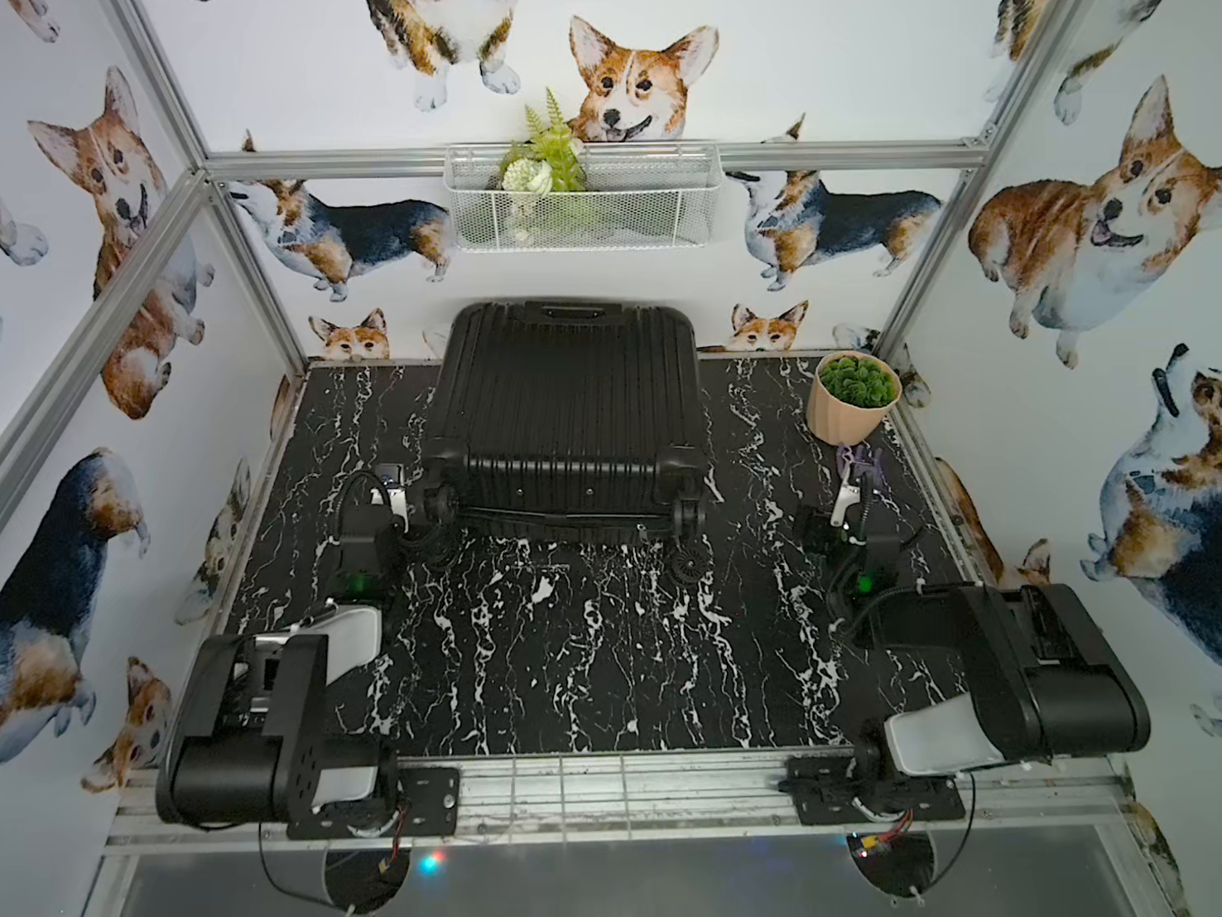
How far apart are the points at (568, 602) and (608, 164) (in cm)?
65.9
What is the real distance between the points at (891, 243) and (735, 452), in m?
0.465
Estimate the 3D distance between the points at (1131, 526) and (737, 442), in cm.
53.1
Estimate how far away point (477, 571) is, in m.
0.954
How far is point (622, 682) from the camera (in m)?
0.850
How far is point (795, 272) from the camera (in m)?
1.149
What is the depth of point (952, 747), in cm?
56.0
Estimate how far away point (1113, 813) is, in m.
0.742
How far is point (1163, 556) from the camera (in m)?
0.708
